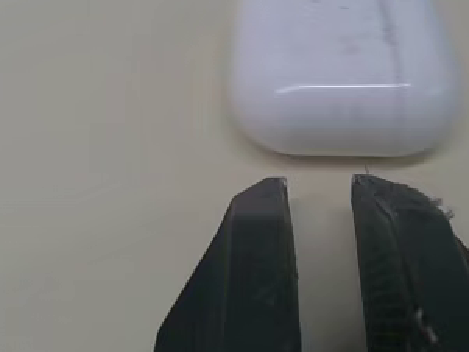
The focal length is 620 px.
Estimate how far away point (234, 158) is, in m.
0.117
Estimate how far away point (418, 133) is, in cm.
10.7
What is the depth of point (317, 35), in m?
0.112
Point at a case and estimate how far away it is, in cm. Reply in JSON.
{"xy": [345, 55], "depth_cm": 10.8}
